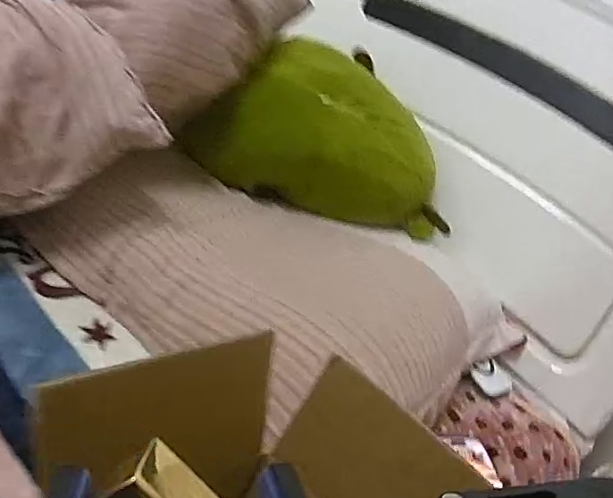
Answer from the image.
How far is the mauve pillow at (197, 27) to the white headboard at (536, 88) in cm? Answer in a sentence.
Going straight from the mauve pillow at (197, 27) to the white headboard at (536, 88) covers 44.8 cm.
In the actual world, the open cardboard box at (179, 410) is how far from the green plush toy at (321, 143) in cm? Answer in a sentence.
Between the open cardboard box at (179, 410) and the green plush toy at (321, 143), the distance is 46.7 cm.
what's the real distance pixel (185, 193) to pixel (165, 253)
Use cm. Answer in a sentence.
Between pixel (185, 193) and pixel (165, 253), the distance is 13.6 cm.
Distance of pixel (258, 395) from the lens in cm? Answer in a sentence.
Pixel (258, 395) lies at roughly 26.7 cm from the camera.
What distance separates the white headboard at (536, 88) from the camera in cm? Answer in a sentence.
In camera coordinates, the white headboard at (536, 88) has a depth of 68.6 cm.
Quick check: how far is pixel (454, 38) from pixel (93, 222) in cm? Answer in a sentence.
The vector from pixel (454, 38) to pixel (93, 222) has a length of 56.3 cm.
